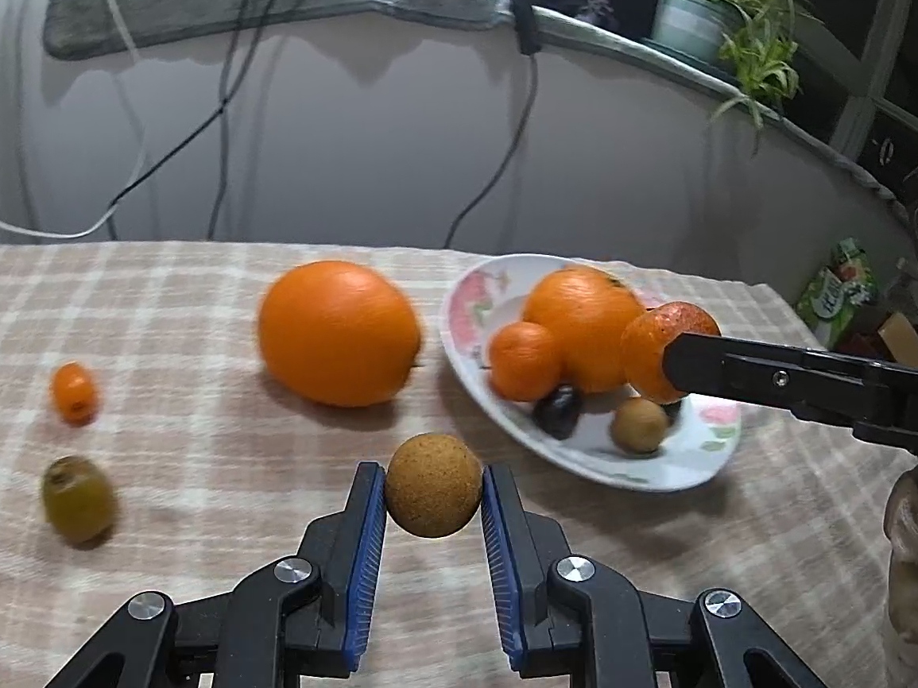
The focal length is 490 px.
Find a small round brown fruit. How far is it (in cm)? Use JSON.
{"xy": [432, 485], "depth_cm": 10.9}
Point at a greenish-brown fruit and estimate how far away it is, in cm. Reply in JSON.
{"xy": [77, 500], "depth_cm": 13.7}
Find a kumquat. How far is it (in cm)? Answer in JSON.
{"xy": [73, 392], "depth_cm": 17.6}
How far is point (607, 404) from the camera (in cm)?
26.2
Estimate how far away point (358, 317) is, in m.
0.20
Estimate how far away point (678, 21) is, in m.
0.46
